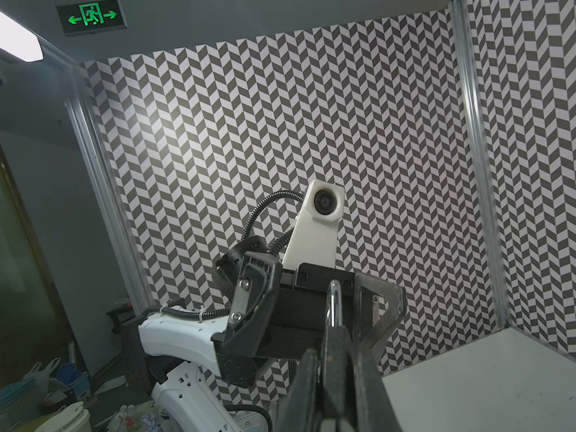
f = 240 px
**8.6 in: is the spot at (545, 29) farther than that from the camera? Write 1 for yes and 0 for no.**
1

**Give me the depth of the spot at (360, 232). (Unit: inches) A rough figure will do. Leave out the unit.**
27

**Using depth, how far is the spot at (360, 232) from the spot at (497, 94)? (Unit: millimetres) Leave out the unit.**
513

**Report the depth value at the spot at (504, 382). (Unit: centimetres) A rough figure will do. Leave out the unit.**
47

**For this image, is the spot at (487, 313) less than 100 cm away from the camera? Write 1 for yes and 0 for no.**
1

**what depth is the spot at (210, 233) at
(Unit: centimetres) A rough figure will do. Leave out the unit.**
69

